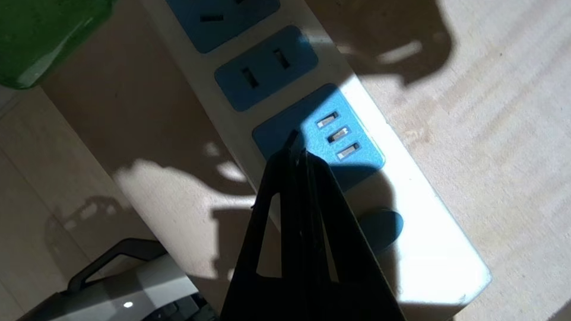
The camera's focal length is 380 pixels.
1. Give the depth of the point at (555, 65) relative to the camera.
Roughly 12.7 centimetres.
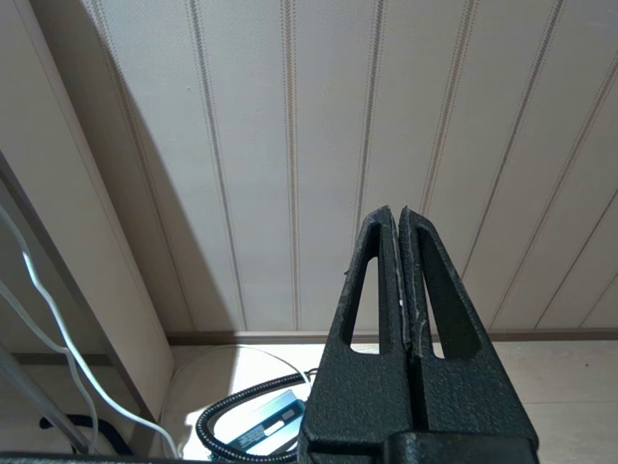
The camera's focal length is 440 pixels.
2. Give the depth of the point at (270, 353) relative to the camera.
Roughly 120.8 centimetres.
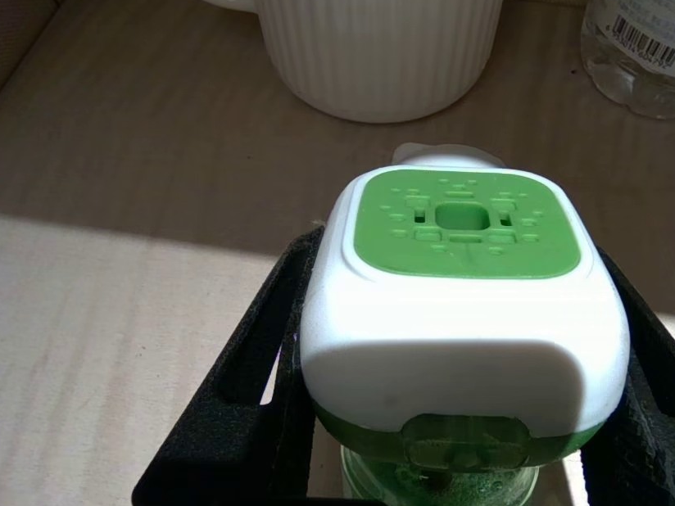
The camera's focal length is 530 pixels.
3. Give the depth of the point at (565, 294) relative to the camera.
Roughly 7.0 centimetres.
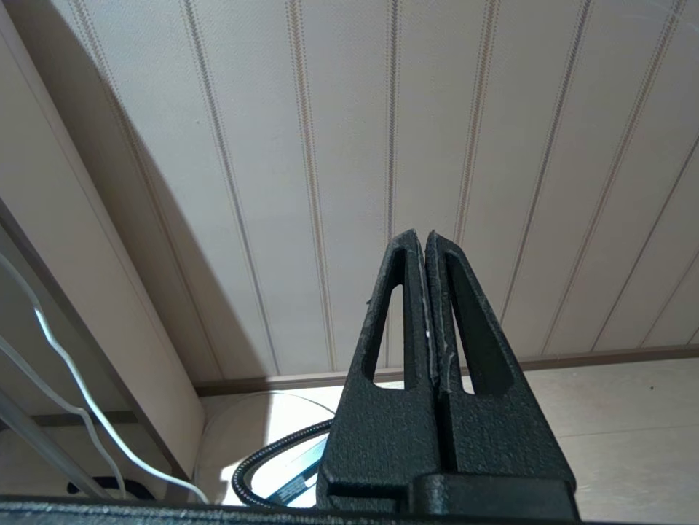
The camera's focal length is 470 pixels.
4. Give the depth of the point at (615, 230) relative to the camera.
Roughly 89.5 centimetres.
